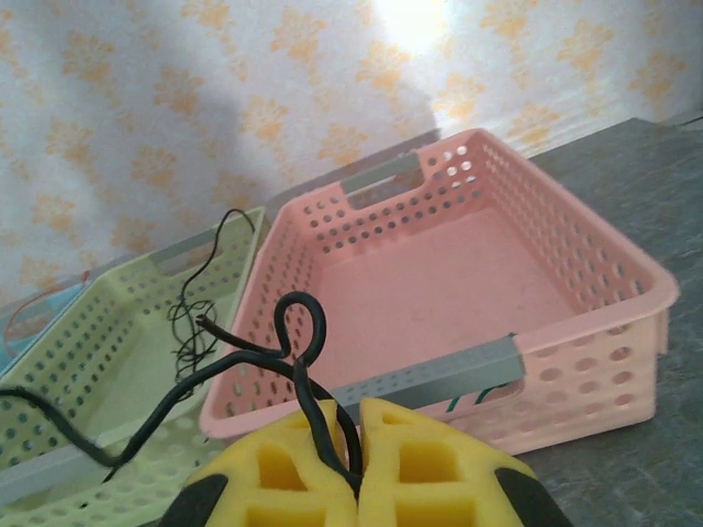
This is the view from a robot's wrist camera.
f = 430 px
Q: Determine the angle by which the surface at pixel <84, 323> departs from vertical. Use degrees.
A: 4 deg.
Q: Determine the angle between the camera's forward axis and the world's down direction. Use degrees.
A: 63 deg.
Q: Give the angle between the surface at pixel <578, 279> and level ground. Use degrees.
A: 85 deg.
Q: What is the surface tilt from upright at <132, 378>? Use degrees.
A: 89 deg.
